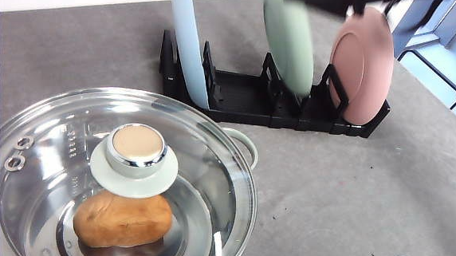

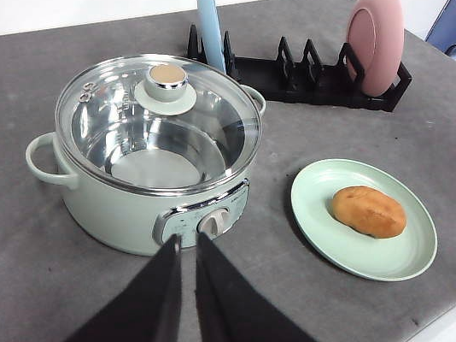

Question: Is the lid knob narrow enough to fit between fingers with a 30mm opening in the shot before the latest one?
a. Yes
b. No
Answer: b

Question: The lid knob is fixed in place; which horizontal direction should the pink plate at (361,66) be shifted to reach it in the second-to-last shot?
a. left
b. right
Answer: a

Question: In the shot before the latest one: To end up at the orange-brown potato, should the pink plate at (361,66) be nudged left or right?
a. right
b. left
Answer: b

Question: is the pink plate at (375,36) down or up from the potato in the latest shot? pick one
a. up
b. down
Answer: a

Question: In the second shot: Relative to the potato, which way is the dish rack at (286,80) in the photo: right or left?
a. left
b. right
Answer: a

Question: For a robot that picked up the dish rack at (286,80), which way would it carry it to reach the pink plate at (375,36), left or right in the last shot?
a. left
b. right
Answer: b

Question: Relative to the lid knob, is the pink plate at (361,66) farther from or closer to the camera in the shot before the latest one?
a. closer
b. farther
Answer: b

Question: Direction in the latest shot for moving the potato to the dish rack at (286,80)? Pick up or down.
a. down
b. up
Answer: b

